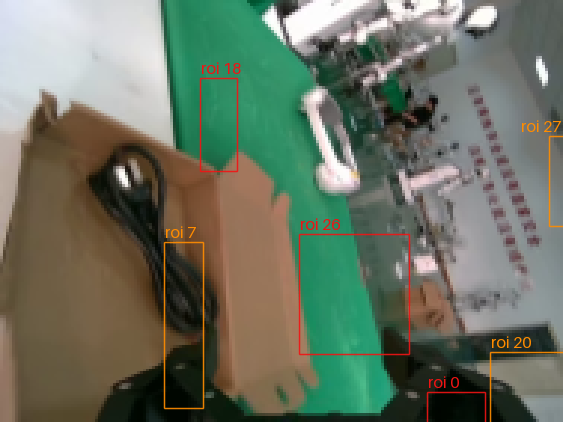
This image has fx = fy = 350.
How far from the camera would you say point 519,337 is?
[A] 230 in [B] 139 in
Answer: A
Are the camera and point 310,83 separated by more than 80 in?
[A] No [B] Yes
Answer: A
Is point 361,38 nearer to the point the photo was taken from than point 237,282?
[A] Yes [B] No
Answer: B
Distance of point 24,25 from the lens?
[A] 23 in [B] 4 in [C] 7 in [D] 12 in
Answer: D
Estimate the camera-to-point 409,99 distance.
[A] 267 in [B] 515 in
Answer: A
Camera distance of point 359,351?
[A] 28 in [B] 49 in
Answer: A
